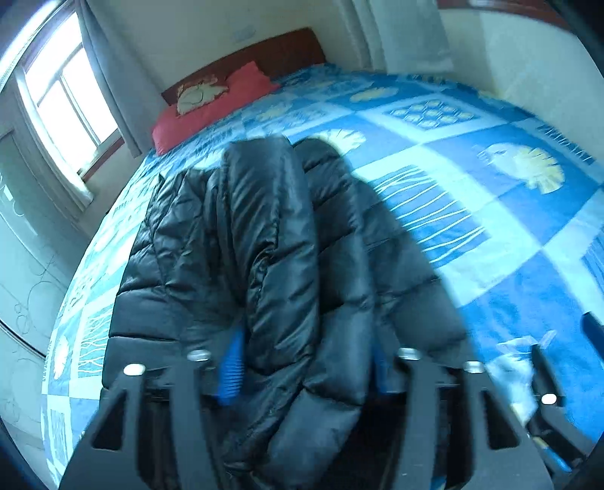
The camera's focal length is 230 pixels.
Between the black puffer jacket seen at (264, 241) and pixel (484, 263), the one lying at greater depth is pixel (484, 263).
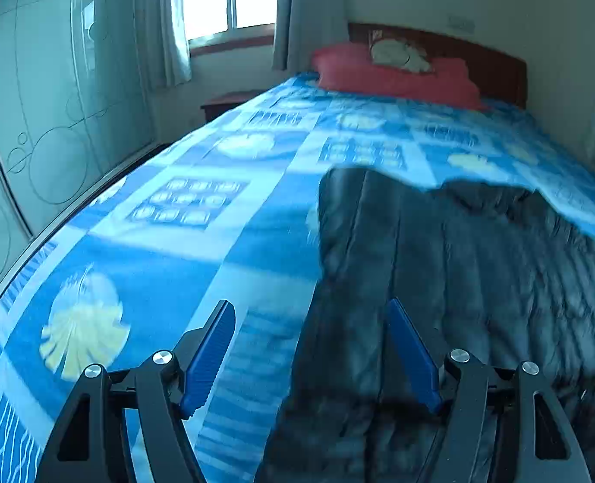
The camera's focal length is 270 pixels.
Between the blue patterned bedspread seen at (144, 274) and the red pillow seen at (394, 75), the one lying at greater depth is the red pillow.
